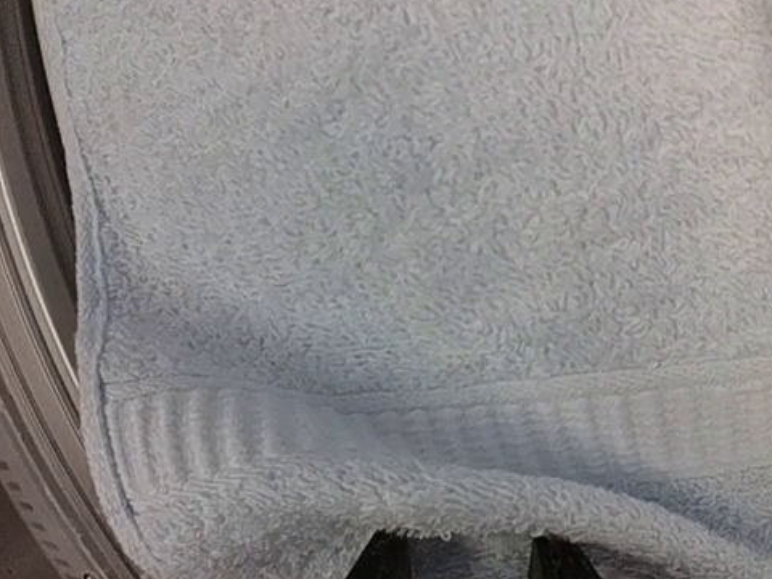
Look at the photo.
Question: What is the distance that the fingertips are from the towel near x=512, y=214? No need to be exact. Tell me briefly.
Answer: 62 millimeters.

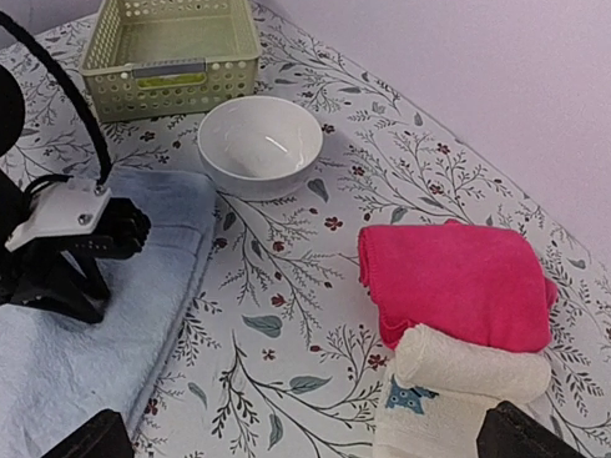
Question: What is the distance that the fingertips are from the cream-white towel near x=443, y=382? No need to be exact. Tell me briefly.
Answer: 227 millimeters.

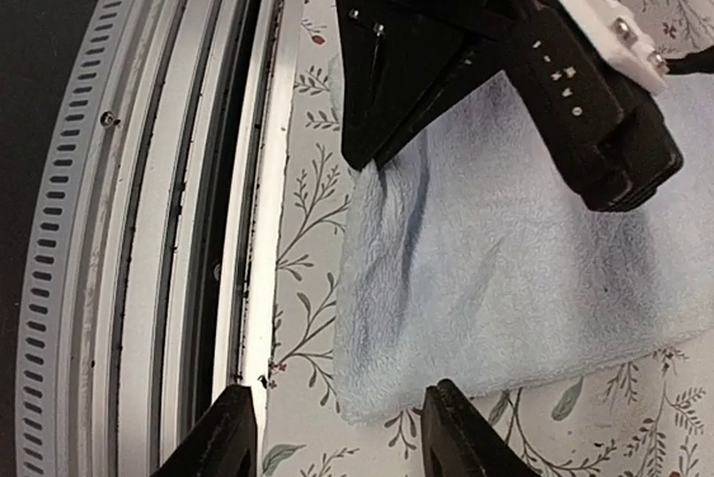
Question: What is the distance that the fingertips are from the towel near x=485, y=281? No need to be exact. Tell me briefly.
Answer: 122 millimeters.

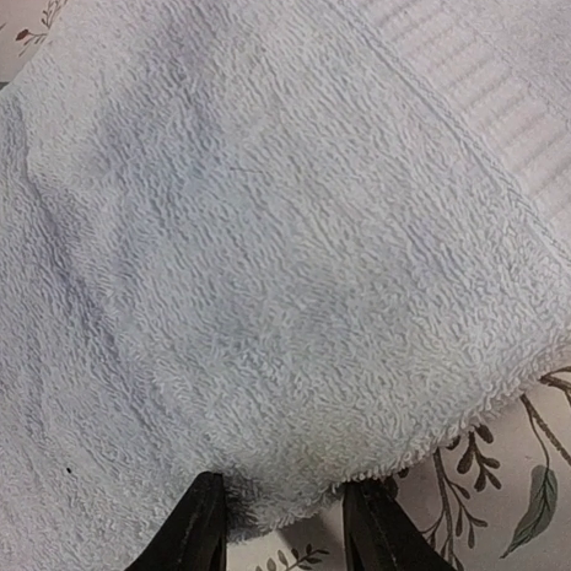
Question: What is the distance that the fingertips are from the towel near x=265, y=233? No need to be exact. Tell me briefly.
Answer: 61 millimeters.

